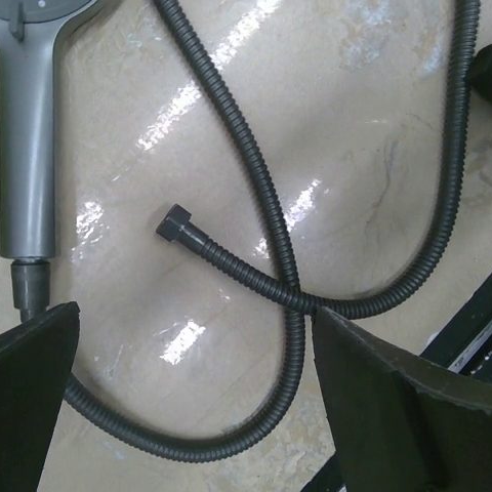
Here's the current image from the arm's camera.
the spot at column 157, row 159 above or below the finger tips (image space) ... above
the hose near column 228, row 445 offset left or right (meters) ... 0.017 right
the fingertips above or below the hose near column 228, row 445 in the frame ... above
